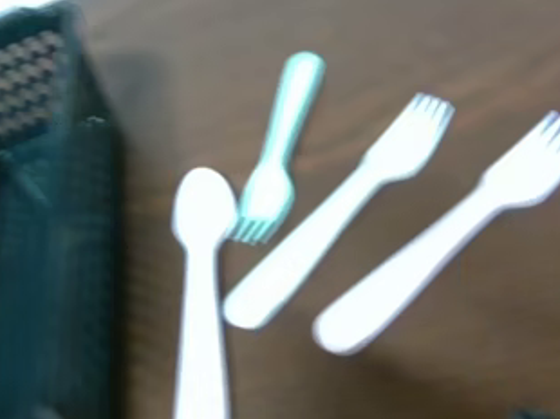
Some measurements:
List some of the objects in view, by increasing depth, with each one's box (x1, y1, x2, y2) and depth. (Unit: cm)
1. white plastic fork: [224, 94, 453, 329], 31.9 cm
2. light teal plastic fork: [231, 52, 325, 244], 32.7 cm

